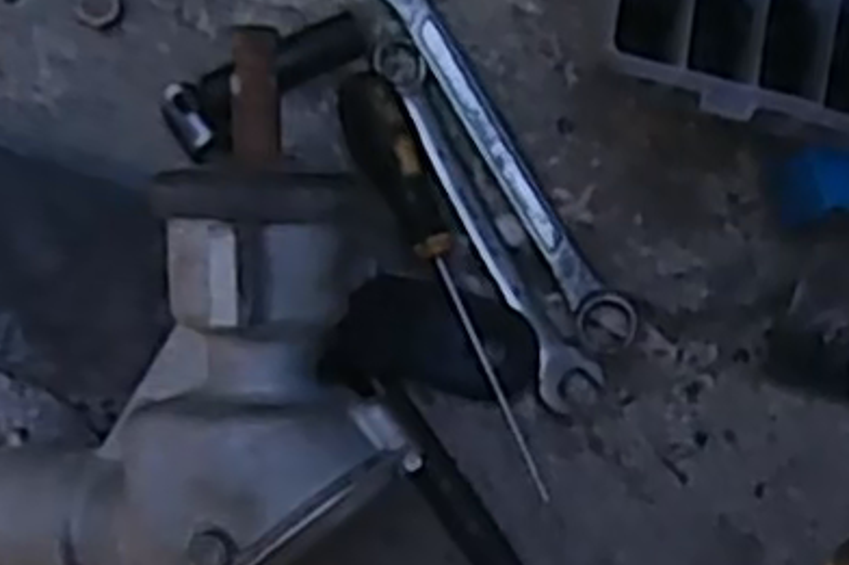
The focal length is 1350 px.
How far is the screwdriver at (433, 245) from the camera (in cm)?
53.1
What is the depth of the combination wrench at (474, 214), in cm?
54.2
